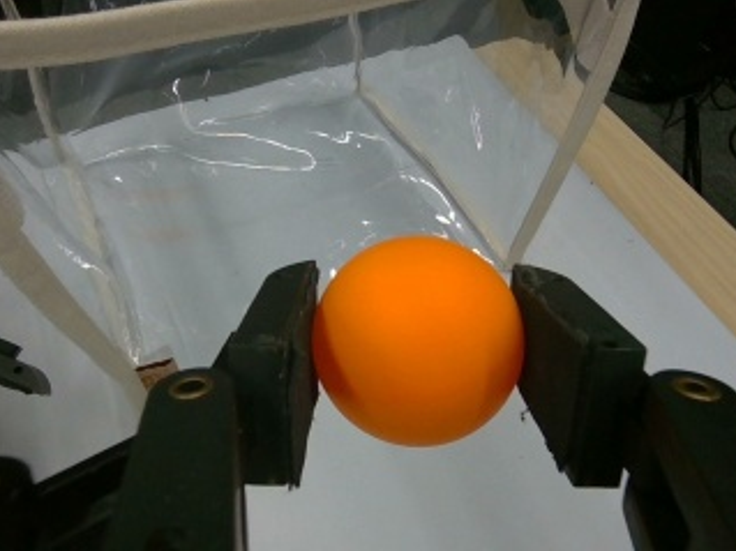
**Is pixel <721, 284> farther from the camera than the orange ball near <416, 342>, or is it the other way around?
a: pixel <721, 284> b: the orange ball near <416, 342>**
a

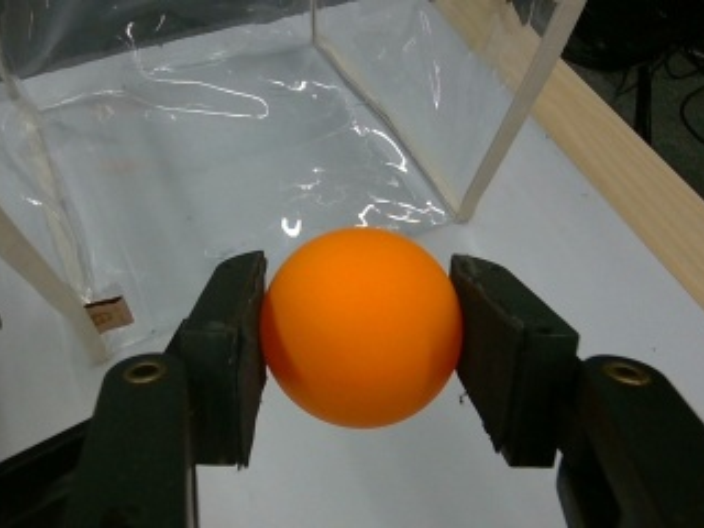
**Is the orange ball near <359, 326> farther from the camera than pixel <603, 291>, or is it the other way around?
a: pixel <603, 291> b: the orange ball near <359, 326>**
a

